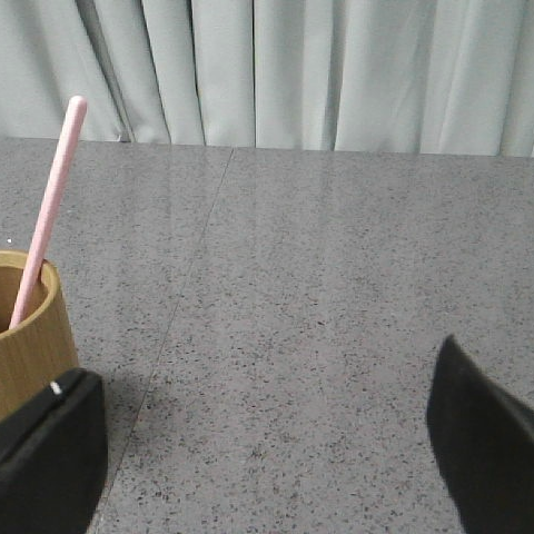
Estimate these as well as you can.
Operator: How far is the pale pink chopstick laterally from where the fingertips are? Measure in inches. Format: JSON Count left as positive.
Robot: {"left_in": 3.5}
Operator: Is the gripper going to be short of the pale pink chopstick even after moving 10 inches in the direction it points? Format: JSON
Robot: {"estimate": false}
